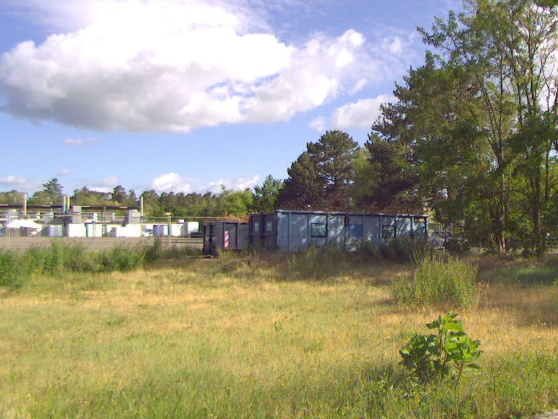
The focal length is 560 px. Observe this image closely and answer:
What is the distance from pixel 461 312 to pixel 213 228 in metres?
18.3

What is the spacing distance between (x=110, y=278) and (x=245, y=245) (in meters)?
4.85

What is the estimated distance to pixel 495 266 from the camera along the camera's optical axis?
1404 cm

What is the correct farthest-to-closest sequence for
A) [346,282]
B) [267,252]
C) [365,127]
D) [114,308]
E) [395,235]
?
[365,127], [395,235], [267,252], [346,282], [114,308]

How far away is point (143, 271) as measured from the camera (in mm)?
15142

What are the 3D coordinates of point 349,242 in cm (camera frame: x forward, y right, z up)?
(2032, 261, -114)

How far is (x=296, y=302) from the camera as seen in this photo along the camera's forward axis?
1055 cm

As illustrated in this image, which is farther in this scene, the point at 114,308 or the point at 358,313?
the point at 114,308

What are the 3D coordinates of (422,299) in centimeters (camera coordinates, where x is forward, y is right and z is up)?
(941, 249, -149)

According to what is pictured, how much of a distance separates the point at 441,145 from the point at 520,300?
792cm

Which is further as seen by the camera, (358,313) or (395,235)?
(395,235)

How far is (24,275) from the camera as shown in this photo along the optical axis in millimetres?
14253

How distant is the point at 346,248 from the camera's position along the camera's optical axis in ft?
62.0

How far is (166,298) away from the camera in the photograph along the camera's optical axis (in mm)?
10994

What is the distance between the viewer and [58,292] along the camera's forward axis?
40.7 feet

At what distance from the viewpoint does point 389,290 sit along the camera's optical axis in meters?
10.4

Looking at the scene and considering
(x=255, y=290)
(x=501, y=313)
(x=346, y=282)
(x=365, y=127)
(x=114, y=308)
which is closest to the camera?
(x=501, y=313)

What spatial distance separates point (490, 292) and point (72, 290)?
870 centimetres

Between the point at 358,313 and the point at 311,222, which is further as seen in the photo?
the point at 311,222

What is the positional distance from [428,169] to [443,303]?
9.54 metres

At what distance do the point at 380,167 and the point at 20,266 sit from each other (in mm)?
47079

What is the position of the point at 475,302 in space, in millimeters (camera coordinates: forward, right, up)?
(9369, 3417, -1555)

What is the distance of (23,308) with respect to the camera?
402 inches
